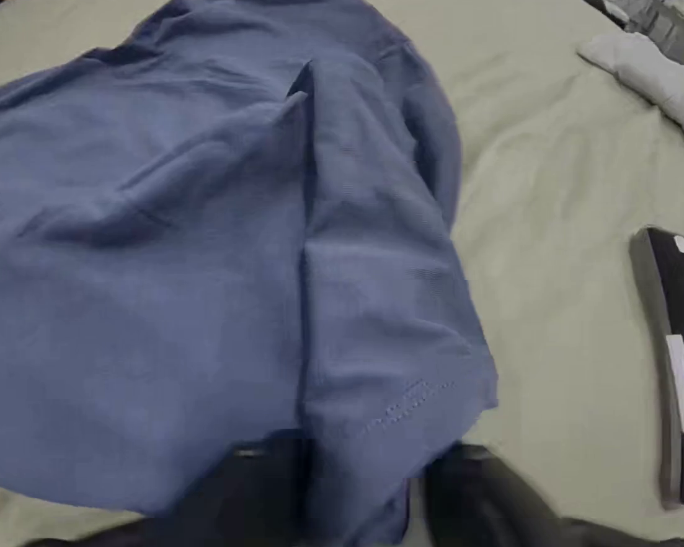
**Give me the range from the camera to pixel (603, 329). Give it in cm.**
About 13.8cm from the camera.

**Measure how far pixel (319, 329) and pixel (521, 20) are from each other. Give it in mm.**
About 459mm, straight-line.

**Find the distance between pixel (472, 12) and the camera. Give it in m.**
Roughly 0.310m from the viewpoint.

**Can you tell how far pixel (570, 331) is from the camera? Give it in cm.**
Roughly 13.7cm.

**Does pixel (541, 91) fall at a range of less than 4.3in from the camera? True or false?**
false

